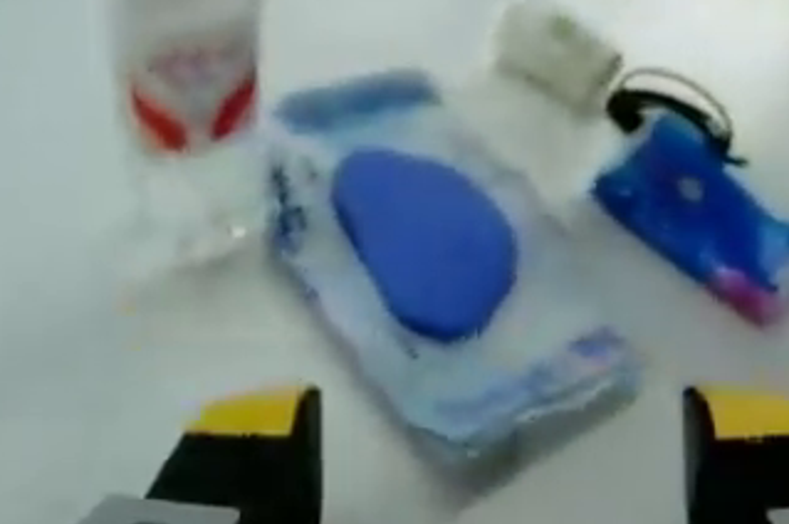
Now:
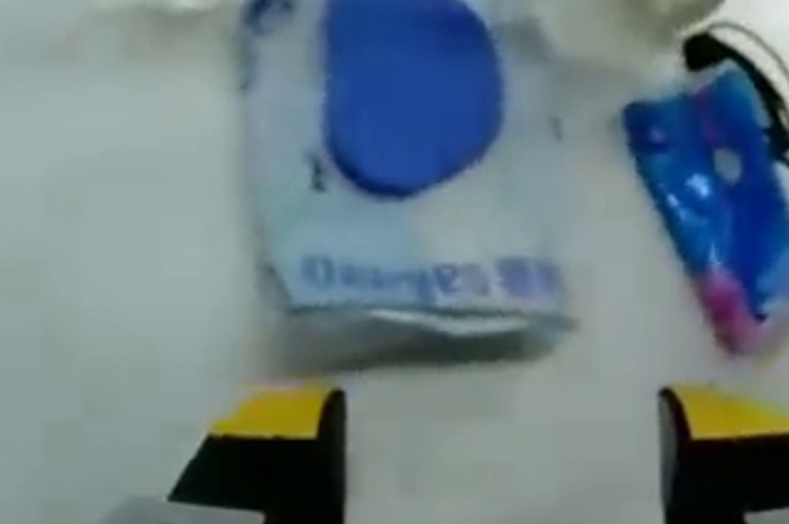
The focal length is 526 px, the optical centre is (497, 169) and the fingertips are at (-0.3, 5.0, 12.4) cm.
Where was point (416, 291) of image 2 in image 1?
[529, 392]
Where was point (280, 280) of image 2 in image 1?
[431, 431]
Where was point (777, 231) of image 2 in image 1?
[753, 217]
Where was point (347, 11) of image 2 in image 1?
[353, 204]
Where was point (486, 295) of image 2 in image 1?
[577, 372]
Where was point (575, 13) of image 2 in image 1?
[515, 125]
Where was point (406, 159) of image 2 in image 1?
[463, 301]
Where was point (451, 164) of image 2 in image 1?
[497, 288]
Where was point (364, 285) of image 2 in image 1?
[492, 406]
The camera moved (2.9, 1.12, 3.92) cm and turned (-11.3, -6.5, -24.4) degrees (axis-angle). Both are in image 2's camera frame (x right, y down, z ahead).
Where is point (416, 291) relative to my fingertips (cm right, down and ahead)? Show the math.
In image 1: (529, 392)
Lens distortion: small
With the camera's turn undone = (529, 392) rotated by (11.3, 6.5, 24.4) degrees = (515, 287)
Disparity in x = 515 − 416 = 99 px
Pixels from centre = 515 − 497 = 18 px
Depth = (focal length × move right − pixels from centre × move ahead) / disparity = (526 × 2.9 − 18 × 3.92) / 99 = (1525.4 − 70.56) / 99 = 1454.84 / 99 = 14.7 cm
Right of the camera = (x − centre x) × depth / focal length = (416 − 497) × 14.7 / 526 = -2.3 cm
Down from the camera = (y − centre y) × depth / focal length = (291 − 169) × 14.7 / 526 = 3.4 cm
From the fingertips = (right, down, depth) − fingertips = (-2.3, 3.4, 14.7) − (-0.3, 5.0, 12.4) = (-2.0, -1.6, 2.3) cm
Between the fingers? no
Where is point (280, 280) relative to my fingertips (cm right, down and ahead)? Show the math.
In image 1: (431, 431)
Lens distortion: significant, but it mostly cancels in the depth
With the camera's turn undone = (431, 431) rotated by (11.3, 6.5, 24.4) degrees = (419, 278)
Disparity in x = 419 − 280 = 139 px
Pixels from centre = 419 − 497 = -78 px
Depth = (focal length × move right − pixels from centre × move ahead) / disparity = (526 × 2.9 − (-78) × 3.92) / 139 = (1525.4 − (-305.76)) / 139 = 1831.16 / 139 = 13.2 cm
Right of the camera ≈ -5.9 cm
Down from the camera ≈ 3.0 cm
From the fingertips = (right, down, depth) − fingertips = (-5.9, 3.0, 13.2) − (-0.3, 5.0, 12.4) = (-5.6, -2.0, 0.8) cm
Between the fingers? no
